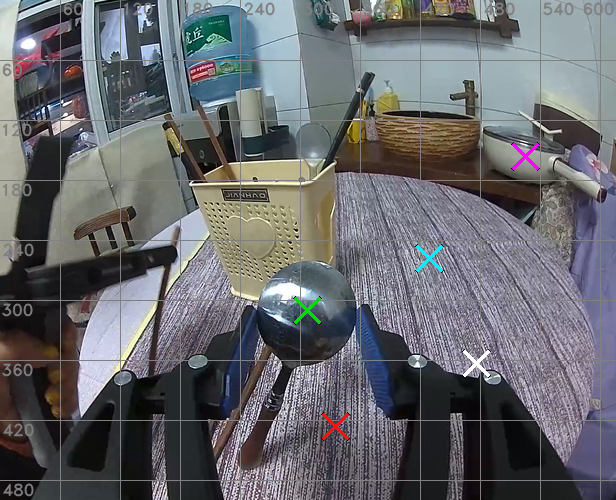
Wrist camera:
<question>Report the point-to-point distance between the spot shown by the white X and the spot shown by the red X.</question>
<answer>14.4 centimeters</answer>
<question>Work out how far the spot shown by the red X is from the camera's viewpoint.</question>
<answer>17.9 centimeters</answer>
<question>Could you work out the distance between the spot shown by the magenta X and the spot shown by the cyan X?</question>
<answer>48.1 centimeters</answer>
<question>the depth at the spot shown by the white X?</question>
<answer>19.8 centimeters</answer>
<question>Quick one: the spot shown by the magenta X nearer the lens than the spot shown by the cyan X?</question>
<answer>No</answer>
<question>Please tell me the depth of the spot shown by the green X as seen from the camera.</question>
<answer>11.2 centimeters</answer>
